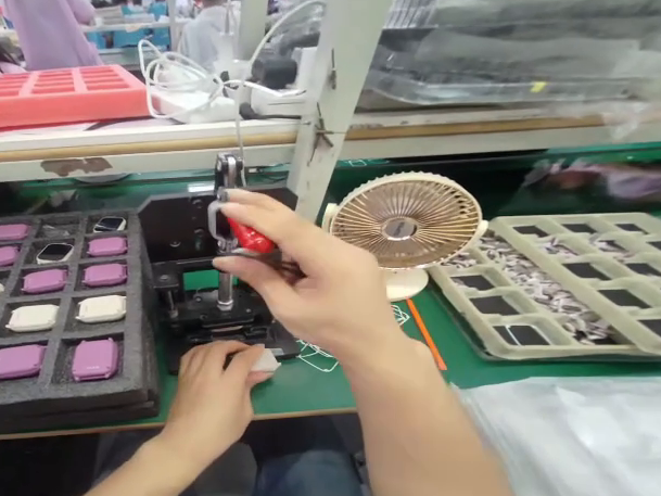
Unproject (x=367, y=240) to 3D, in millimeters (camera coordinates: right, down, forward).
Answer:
(42, -10, 521)

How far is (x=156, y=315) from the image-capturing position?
354mm

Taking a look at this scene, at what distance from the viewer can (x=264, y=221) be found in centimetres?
21.8

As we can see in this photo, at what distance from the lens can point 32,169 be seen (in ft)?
1.11

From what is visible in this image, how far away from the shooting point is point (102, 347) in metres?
0.24

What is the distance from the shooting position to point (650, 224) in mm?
738

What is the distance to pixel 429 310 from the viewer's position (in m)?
0.55

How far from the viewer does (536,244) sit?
64.3cm

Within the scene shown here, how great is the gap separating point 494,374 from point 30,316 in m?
0.52

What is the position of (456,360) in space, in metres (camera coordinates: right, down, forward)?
(0.139, 0.179, 0.472)

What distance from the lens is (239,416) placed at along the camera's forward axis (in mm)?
289

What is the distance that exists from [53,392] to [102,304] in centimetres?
12.3

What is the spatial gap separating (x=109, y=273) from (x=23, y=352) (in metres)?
0.14

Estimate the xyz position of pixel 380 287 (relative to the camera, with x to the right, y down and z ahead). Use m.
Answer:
(0.028, 0.035, 0.245)

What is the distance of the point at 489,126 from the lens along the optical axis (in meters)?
0.55

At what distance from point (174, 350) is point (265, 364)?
11.4cm
